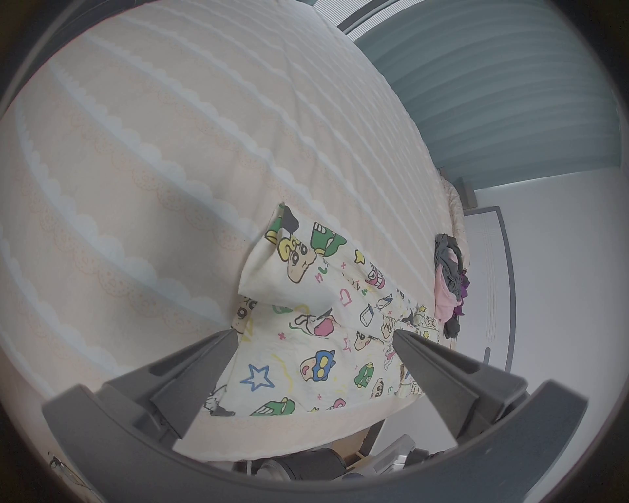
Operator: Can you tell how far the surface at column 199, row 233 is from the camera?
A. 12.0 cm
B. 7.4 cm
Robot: A. 12.0 cm
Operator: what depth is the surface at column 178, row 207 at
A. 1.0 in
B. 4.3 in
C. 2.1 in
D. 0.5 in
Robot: B. 4.3 in
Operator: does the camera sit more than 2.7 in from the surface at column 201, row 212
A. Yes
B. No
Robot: A. Yes
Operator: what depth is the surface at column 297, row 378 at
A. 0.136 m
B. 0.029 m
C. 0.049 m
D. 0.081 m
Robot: A. 0.136 m
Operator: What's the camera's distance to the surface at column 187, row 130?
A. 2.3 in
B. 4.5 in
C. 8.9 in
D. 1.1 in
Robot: B. 4.5 in
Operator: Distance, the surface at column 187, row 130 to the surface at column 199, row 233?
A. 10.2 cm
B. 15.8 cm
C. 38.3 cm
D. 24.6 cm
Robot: A. 10.2 cm
